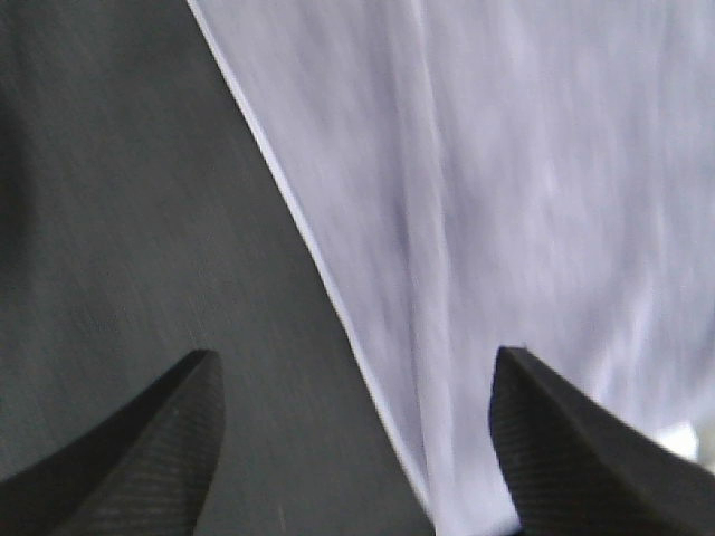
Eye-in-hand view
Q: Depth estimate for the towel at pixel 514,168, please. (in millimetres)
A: 300 mm.
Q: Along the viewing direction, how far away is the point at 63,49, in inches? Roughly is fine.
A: 12 in.
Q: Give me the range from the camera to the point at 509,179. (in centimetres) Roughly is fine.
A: 30 cm.
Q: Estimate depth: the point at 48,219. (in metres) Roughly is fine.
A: 0.30 m.
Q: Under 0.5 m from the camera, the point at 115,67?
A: Yes.
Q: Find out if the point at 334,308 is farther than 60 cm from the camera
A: No.
